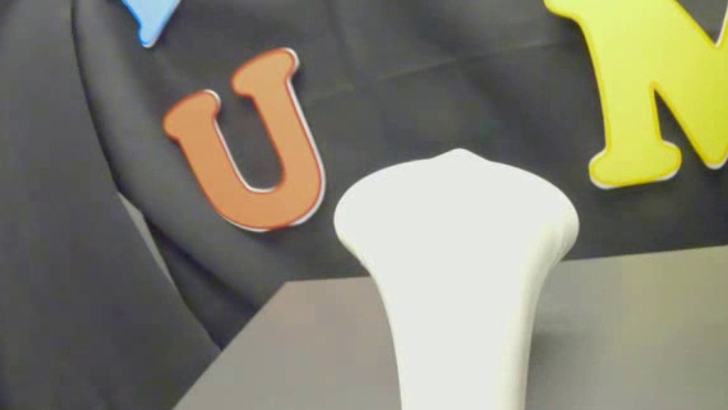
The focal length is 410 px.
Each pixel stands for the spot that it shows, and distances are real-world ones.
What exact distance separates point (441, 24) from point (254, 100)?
0.959ft

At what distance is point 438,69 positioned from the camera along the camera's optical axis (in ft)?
1.550

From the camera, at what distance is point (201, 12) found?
0.555 metres

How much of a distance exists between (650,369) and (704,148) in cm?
34.5

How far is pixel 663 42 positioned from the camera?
13.01 inches

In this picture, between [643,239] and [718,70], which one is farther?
[643,239]

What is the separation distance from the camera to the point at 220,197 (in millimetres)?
689

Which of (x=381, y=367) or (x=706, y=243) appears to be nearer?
(x=381, y=367)

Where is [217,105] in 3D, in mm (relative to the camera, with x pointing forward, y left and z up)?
(615, 242, 185)

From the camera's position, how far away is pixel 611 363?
0.655 feet

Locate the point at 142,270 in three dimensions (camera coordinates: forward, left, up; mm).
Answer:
(729, 455, -125)

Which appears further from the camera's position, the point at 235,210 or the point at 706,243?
the point at 235,210

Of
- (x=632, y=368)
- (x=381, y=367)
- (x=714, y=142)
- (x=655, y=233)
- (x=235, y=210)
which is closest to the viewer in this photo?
(x=632, y=368)

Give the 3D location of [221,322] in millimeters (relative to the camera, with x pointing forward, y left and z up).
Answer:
(828, 324, -274)

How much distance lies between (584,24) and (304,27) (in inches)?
13.83

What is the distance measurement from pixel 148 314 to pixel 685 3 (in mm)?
1017

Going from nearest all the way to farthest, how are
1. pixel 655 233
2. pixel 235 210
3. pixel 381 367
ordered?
pixel 381 367 → pixel 655 233 → pixel 235 210

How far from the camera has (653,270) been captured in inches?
10.80

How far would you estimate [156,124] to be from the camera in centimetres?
68.1

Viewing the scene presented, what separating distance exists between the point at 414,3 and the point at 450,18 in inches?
2.02

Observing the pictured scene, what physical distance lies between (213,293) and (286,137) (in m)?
0.419

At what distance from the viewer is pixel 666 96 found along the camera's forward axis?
1.158 feet

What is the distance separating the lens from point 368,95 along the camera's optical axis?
0.520 metres
